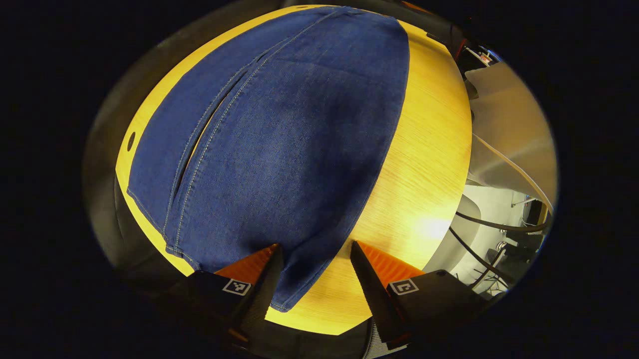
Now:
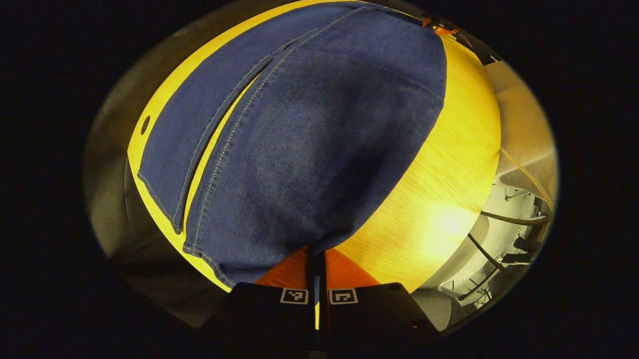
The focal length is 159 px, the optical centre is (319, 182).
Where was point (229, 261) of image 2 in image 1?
[208, 260]
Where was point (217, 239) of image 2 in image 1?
[197, 237]
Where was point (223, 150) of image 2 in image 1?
[201, 155]
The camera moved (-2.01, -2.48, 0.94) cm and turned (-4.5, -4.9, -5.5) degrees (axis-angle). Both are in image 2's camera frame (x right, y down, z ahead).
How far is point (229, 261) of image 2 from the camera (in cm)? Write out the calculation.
Same point in image 1: (208, 260)
Lens distortion: too large to triangulate
Depth ≈ 14.0 cm
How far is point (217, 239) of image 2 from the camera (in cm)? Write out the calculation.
Same point in image 1: (197, 237)
Lens distortion: too large to triangulate
Depth ≈ 14.1 cm
